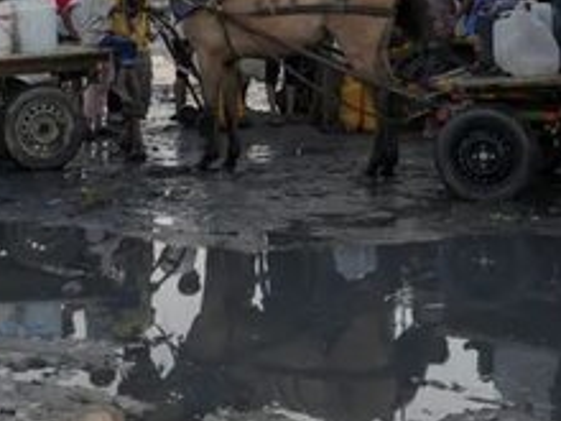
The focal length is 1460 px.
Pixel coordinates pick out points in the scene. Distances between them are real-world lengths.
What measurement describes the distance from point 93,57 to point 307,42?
1707 mm

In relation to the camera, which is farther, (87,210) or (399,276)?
(87,210)

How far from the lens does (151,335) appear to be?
6744 mm

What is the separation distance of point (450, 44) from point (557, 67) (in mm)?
3262

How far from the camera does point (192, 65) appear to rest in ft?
42.7

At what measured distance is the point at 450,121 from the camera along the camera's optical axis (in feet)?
31.9

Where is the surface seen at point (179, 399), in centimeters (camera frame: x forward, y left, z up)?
(576, 40, -74)

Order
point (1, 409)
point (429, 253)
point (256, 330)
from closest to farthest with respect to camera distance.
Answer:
point (1, 409)
point (256, 330)
point (429, 253)

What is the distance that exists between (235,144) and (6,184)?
5.92ft

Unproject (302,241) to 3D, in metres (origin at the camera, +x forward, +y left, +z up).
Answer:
(8.68, -0.13, -0.18)

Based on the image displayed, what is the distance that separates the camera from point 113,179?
11.2m

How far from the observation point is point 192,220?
30.9ft

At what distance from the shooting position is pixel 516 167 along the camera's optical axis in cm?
953

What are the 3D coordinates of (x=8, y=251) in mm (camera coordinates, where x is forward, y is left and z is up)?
(8643, 1611, -242)

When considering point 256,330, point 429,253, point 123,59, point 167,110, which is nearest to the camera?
point 256,330

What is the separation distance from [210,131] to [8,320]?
182 inches

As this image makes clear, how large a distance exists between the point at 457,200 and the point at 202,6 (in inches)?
105

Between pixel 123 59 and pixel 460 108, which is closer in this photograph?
pixel 460 108

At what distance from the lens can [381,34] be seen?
10.9m

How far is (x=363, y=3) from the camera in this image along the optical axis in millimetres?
10829

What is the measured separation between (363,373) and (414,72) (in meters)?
6.98

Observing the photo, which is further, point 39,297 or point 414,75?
point 414,75

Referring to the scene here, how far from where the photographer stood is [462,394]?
584 cm
